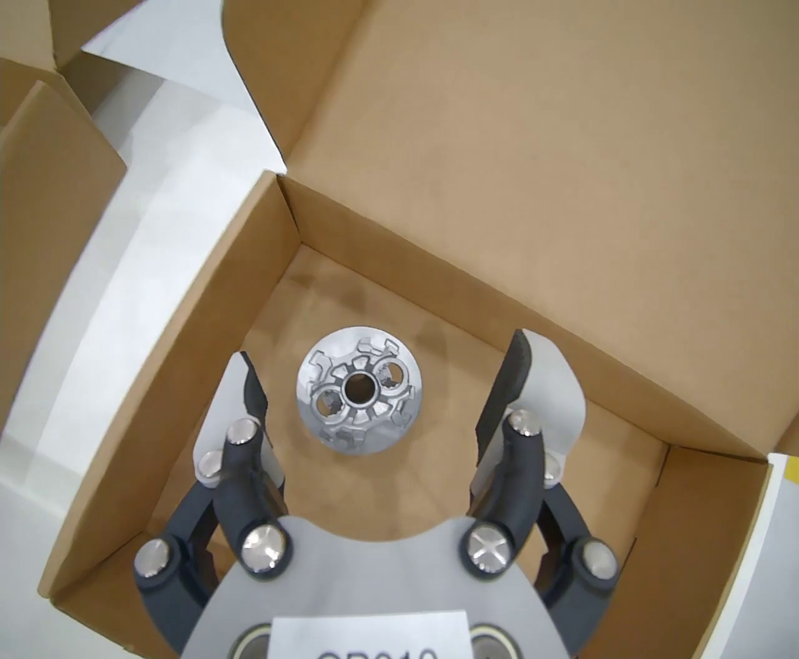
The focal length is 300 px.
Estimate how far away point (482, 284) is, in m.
0.136
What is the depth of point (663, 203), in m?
0.132
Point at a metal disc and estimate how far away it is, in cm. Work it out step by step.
Location: (324, 382)
Opposite edges: (359, 326), (359, 454)
Size in pixels = 454 − 326 = 128 px
True size ≈ 5.8 cm
Depth = focal length × true size ÷ size in pixels = 300 × 5.8 ÷ 128 = 13.6 cm
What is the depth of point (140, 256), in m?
0.194
